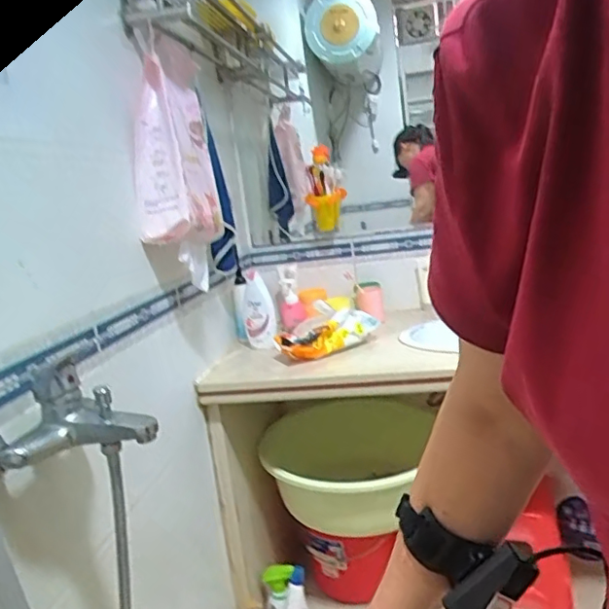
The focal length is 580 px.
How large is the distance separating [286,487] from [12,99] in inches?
39.36

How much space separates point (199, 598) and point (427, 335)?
0.837 m

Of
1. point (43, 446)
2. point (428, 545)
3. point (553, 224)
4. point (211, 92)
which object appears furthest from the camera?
point (211, 92)

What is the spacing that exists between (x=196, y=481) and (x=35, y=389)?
73.5 cm

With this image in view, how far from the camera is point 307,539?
1523mm

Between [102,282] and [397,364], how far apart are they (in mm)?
681

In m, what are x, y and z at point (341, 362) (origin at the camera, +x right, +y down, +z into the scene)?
(0.083, 0.128, 1.288)

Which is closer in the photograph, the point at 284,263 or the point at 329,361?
the point at 329,361

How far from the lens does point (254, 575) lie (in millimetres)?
1354

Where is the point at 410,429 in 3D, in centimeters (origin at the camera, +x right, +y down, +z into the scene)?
(28.4, 33.6, 156.2)

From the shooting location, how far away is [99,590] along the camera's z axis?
2.630ft

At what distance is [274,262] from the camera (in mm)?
1638

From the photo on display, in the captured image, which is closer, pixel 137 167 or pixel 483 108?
pixel 483 108

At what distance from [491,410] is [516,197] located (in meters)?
0.206

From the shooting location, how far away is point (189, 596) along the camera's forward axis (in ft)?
4.456

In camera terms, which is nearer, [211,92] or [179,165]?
[179,165]

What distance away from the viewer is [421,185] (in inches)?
98.11

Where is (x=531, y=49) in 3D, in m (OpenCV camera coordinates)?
(0.096, -0.108, 0.245)

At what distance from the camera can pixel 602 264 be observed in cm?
21.9

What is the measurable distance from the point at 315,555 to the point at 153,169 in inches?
42.50

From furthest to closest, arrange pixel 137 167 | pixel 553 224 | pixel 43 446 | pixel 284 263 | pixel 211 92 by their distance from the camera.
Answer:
pixel 284 263 > pixel 211 92 > pixel 137 167 > pixel 43 446 > pixel 553 224

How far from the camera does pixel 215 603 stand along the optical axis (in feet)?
4.749

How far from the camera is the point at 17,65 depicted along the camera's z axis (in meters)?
0.809
